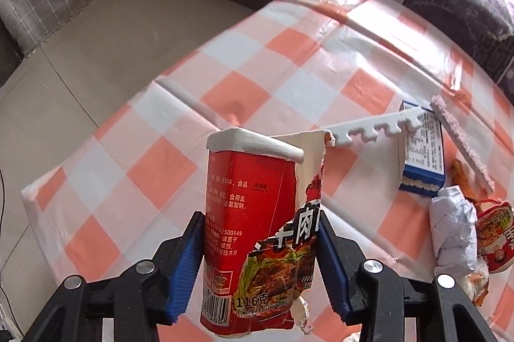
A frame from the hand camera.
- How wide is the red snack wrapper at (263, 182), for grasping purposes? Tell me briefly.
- Close to 4.5 centimeters.
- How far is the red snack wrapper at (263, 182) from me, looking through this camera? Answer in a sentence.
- The red snack wrapper at (263, 182) sits about 9.5 centimeters away.
